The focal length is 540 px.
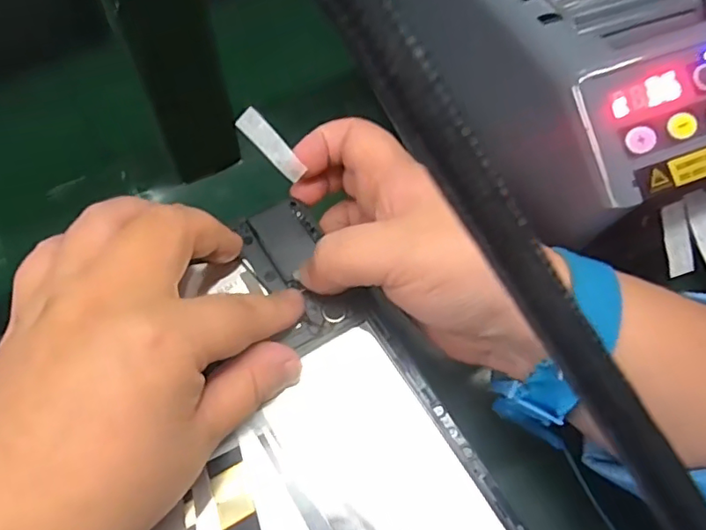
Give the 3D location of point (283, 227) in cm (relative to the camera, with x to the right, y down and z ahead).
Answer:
(-3.2, -1.5, 23.3)

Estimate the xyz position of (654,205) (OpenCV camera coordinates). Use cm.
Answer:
(11.8, -2.2, 23.2)

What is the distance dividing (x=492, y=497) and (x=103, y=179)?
11.20 inches

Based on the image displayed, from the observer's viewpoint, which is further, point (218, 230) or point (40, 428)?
point (218, 230)

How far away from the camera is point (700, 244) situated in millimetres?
239

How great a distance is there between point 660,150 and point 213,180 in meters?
0.23

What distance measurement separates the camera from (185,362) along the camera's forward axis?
0.15 m

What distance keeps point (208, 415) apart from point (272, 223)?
0.303ft

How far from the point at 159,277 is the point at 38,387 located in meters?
0.05

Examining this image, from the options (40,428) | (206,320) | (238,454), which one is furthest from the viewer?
(238,454)

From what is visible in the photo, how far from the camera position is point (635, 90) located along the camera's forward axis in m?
0.21

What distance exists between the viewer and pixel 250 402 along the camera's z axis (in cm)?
18.5

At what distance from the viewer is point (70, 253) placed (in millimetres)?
169

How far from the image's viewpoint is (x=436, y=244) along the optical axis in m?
0.19

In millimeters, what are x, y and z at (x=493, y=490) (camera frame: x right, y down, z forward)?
(48, 80, 192)

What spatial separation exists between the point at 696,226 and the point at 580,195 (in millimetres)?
63

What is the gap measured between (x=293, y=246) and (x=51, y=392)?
113 mm

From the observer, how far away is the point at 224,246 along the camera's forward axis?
8.19 inches

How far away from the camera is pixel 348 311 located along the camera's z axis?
0.22 m

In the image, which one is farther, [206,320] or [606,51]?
[606,51]

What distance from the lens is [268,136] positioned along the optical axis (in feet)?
0.77

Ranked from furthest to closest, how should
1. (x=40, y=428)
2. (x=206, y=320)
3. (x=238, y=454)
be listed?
(x=238, y=454) → (x=206, y=320) → (x=40, y=428)

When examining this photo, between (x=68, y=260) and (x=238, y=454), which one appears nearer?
(x=68, y=260)
